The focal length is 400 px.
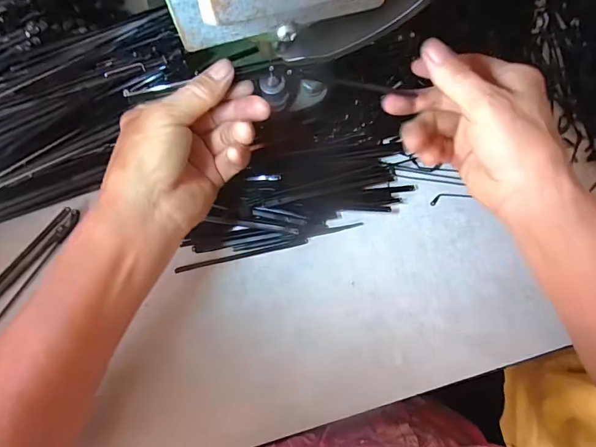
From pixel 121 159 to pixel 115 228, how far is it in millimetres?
36

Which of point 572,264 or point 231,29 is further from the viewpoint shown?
point 572,264

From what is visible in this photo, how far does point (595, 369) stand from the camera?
251 millimetres

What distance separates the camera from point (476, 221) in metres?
0.303

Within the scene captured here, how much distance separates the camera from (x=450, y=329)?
11.36 inches

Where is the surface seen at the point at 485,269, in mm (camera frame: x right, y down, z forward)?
(138, 34, 293)

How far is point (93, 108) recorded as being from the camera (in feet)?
0.946

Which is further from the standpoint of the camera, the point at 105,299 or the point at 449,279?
the point at 449,279

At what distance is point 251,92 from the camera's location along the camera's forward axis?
0.844 ft

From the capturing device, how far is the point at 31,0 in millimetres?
288

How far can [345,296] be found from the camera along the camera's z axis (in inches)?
11.59

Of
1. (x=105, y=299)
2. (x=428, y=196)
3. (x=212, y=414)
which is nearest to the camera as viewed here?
(x=105, y=299)

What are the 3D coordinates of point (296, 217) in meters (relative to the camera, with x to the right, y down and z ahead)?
(-0.001, -0.004, 0.292)

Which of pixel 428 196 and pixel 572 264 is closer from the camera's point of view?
pixel 572 264

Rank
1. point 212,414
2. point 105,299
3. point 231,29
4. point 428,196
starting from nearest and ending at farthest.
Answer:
point 231,29 → point 105,299 → point 212,414 → point 428,196

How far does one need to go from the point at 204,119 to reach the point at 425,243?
185 millimetres

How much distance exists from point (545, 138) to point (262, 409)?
248 millimetres

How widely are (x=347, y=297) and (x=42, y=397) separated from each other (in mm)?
193

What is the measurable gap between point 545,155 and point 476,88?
0.053 meters

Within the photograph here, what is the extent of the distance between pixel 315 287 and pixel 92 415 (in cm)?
17.4

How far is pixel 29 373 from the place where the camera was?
0.195 meters

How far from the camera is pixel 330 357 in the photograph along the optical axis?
0.288 metres

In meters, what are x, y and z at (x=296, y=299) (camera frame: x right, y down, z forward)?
(-0.001, 0.057, 0.295)
